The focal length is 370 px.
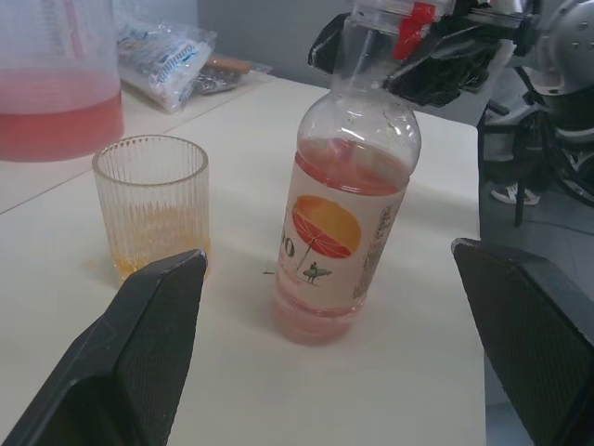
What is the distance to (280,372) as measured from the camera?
0.220 meters

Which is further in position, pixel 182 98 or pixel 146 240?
pixel 182 98

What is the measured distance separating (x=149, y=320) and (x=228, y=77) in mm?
622

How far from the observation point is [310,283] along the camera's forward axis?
0.219m

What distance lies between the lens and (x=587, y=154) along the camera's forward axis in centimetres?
28.8

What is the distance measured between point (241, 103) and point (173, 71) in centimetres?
11.8

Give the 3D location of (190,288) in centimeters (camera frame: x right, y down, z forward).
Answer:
(-2.5, 1.6, 8.7)

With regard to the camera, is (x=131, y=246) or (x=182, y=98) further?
(x=182, y=98)

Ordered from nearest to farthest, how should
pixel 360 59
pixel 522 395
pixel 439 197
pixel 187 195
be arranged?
pixel 522 395 → pixel 360 59 → pixel 187 195 → pixel 439 197

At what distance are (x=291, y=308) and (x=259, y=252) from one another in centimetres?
7.9

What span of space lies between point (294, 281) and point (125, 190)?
11.2 cm

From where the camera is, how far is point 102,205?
225 mm

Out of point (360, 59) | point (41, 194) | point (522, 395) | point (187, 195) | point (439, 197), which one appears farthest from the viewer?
point (439, 197)

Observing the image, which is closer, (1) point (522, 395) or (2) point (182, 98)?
(1) point (522, 395)

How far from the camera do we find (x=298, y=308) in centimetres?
23.7

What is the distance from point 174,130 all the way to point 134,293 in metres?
0.446

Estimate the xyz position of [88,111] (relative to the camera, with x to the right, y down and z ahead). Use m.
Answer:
(-0.218, -0.117, 0.383)

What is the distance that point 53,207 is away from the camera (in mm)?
320

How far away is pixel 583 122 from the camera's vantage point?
27.1 centimetres

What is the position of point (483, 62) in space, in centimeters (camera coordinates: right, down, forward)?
(9.3, -7.9, 18.0)

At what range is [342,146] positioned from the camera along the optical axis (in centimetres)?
18.0

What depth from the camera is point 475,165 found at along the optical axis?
51.3 cm

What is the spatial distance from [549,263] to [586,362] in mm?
22
